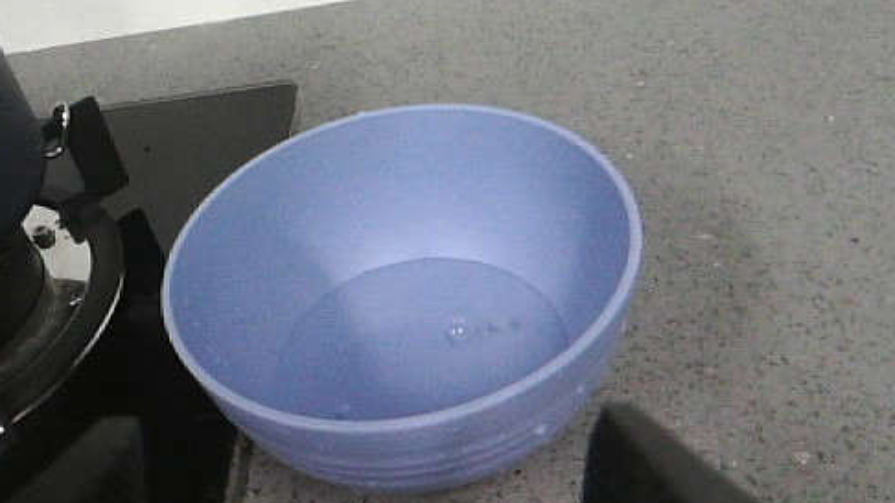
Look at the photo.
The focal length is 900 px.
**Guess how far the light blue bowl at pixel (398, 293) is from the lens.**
13.8 in

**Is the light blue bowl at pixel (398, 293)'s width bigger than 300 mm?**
no

